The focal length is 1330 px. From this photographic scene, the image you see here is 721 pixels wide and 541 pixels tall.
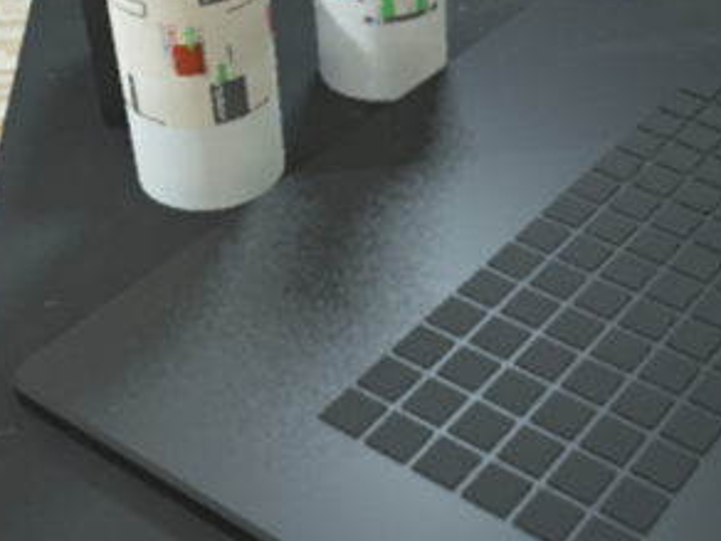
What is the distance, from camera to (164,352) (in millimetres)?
472

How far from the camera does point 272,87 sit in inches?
21.35

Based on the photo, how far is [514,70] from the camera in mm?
605

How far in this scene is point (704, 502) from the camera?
0.405 meters

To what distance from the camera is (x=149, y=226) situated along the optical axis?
1.795 ft

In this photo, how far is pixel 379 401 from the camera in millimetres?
448

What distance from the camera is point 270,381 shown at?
0.458 meters

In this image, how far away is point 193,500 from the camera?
1.393 feet
